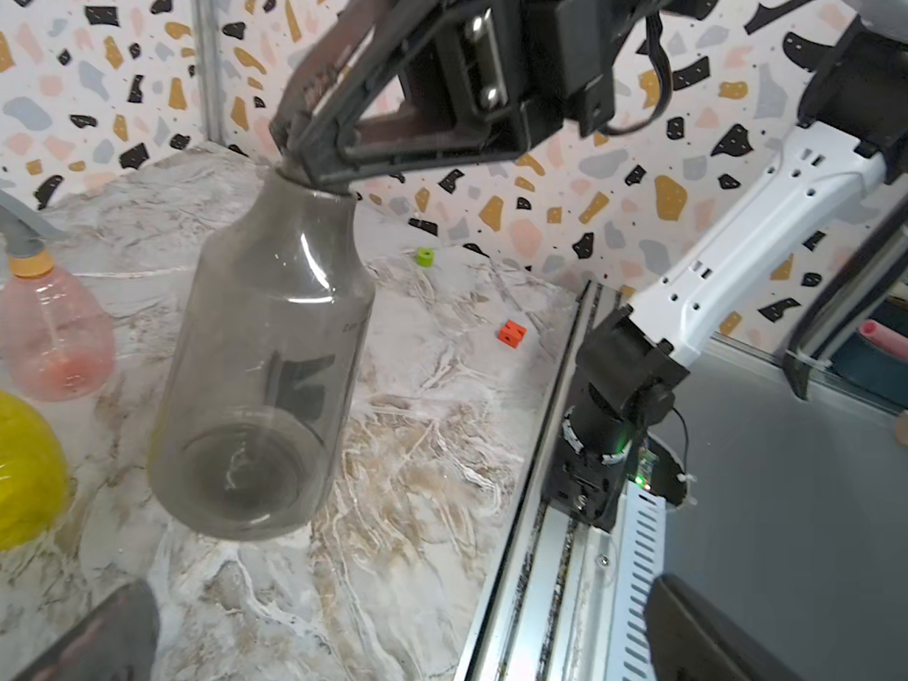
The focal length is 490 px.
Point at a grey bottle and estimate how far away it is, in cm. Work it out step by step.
Position in the image: (242, 468)
Opposite edges: (229, 538), (299, 184)
Size in pixels = √((299 − 229)² + (538 − 184)²) = 361 px
Real size ≈ 13.7 cm
Distance = focal length × real size ÷ size in pixels = 490 × 13.7 ÷ 361 = 18.6 cm
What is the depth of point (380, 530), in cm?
43.3
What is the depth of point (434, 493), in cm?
47.0
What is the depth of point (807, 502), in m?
0.55
